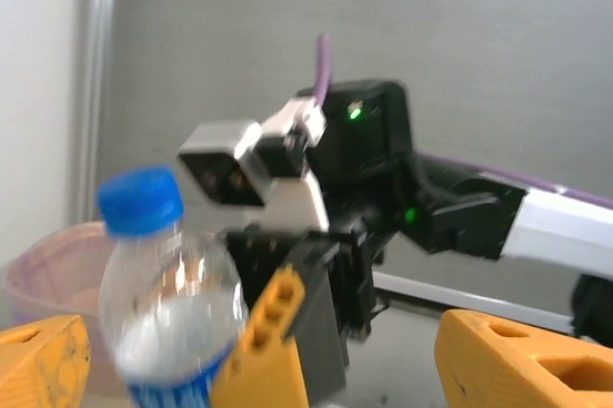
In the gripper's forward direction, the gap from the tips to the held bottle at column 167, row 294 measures 2.2 inches.
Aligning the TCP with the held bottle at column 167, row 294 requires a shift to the left.
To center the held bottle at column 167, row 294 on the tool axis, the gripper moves 1.3 inches to the left and 1.5 inches down.
